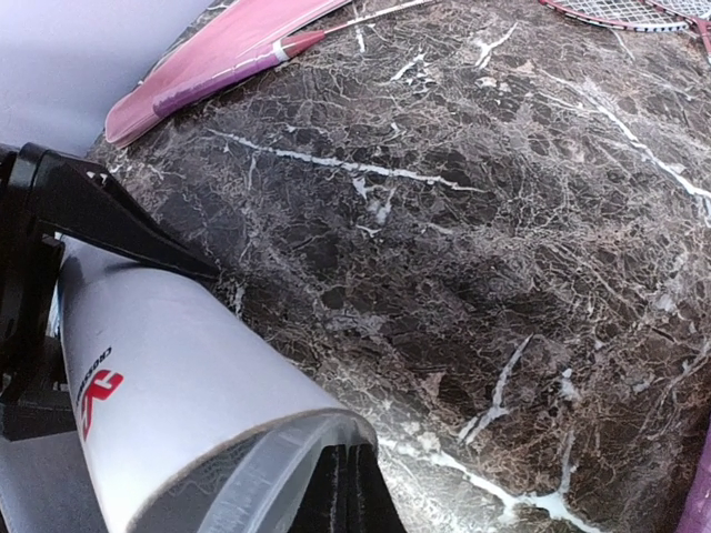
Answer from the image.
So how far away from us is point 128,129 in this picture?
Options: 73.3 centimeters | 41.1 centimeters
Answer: 41.1 centimeters
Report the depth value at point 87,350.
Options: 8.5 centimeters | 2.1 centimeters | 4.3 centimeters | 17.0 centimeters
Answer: 8.5 centimeters
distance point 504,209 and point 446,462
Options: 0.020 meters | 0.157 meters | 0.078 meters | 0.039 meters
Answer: 0.157 meters
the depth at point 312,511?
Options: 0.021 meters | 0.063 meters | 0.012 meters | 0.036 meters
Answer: 0.063 meters
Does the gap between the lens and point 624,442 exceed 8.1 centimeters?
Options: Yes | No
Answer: Yes
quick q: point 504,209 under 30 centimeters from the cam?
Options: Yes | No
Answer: Yes
